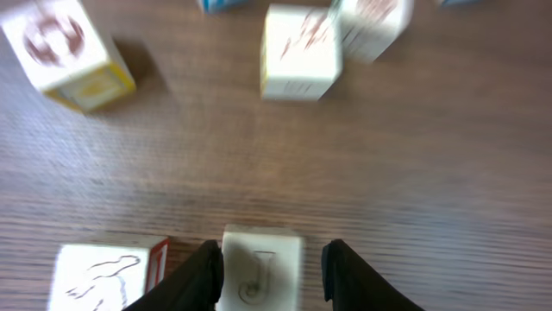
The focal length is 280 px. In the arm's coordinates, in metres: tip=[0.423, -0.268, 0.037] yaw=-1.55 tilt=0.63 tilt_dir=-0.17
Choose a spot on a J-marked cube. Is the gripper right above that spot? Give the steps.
J-marked cube: at (260, 269)
Going straight down, the gripper lands at: (270, 250)
Gap right in the picture: about -0.003 m
Gap up in the picture: about -0.007 m
Picture right, in the arm's axes = (cos(yaw), sin(yaw)) = (cos(-1.55), sin(-1.55)) = (0.021, -1.000)
Picture up, in the arm's axes = (-sin(yaw), cos(yaw)) = (1.000, 0.021)
Move = gap right * picture right + gap up * picture up = -0.003 * (0.021, -1.000) + (-0.007) * (1.000, 0.021) = (-0.007, 0.003) m
Goal = tip + move = (0.423, -0.268) + (-0.007, 0.003) = (0.416, -0.265) m
Distance to move = sqrt((-0.007)^2 + 0.003^2) = 0.008 m
Lined up (within 0.02 m)? 0.008 < 0.02, so yes
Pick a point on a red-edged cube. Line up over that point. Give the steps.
Red-edged cube: at (99, 278)
Going straight down, the gripper lands at: (270, 250)
Gap right in the picture: about -0.060 m
Gap up in the picture: about -0.010 m
Picture right, in the arm's axes = (cos(yaw), sin(yaw)) = (cos(-1.55), sin(-1.55)) = (0.021, -1.000)
Picture up, in the arm's axes = (-sin(yaw), cos(yaw)) = (1.000, 0.021)
Move = gap right * picture right + gap up * picture up = -0.060 * (0.021, -1.000) + (-0.010) * (1.000, 0.021) = (-0.011, 0.060) m
Goal = tip + move = (0.423, -0.268) + (-0.011, 0.060) = (0.412, -0.208) m
Distance to move = sqrt((-0.011)^2 + 0.060^2) = 0.061 m
Lined up to begin with (within 0.02 m)? 0.061 >= 0.02, so no
